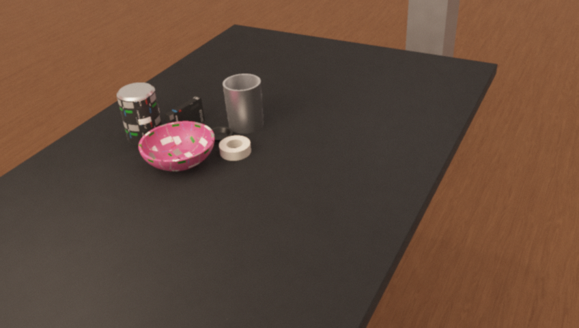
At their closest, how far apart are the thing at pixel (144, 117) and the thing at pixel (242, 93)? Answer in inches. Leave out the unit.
5.3

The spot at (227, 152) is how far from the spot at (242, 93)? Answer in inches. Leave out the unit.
4.9

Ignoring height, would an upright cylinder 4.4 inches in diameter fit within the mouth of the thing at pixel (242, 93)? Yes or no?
no

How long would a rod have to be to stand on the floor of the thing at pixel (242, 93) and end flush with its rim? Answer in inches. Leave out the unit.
3.6

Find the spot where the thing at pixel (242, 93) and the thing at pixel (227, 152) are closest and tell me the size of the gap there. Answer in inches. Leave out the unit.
1.5

